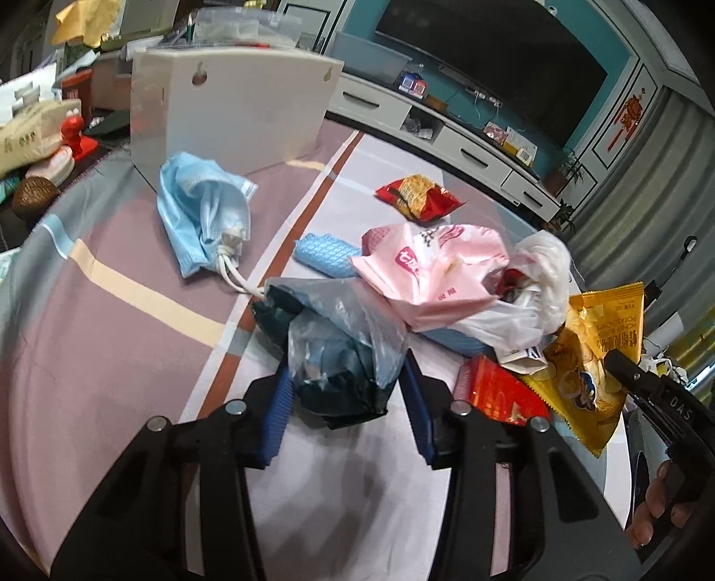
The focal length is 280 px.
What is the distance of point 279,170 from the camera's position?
0.817 feet

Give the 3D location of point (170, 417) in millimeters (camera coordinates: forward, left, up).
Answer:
(100, 84, -62)

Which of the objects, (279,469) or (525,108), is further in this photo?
(525,108)

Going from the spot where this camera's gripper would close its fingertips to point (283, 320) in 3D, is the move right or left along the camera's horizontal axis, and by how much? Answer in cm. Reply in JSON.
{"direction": "left", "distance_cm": 2.6}

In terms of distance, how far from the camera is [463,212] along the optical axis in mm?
352

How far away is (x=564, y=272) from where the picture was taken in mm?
143

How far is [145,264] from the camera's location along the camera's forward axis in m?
0.140

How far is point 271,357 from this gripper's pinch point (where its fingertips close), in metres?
0.041

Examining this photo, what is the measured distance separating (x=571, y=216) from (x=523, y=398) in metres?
2.854

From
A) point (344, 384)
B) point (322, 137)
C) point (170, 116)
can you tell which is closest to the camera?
point (344, 384)

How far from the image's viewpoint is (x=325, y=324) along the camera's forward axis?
103 millimetres

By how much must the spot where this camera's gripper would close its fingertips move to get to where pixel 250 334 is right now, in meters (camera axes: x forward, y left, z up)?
(0.012, 0.052, 0.009)

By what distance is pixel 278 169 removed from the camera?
0.251 metres

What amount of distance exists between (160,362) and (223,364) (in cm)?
3.5

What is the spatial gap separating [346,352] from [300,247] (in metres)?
0.103

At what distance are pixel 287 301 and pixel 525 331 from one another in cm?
13.8

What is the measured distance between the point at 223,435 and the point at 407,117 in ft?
6.030

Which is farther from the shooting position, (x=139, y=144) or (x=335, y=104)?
(x=335, y=104)

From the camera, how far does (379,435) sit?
0.437 feet

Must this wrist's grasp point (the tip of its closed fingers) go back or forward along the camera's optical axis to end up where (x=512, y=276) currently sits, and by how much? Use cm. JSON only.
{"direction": "forward", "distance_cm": 2.9}

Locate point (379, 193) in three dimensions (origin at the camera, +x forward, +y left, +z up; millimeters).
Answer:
(277, -34, 99)

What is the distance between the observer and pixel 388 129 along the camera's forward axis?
59.53 inches

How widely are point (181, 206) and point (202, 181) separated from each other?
0.095 ft

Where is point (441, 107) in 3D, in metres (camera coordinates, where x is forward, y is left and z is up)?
(1.404, -0.601, 1.151)

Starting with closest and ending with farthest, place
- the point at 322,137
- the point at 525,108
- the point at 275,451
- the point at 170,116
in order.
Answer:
the point at 275,451 < the point at 170,116 < the point at 322,137 < the point at 525,108

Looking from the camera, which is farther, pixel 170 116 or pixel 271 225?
pixel 271 225

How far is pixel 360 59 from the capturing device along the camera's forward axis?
1.248m
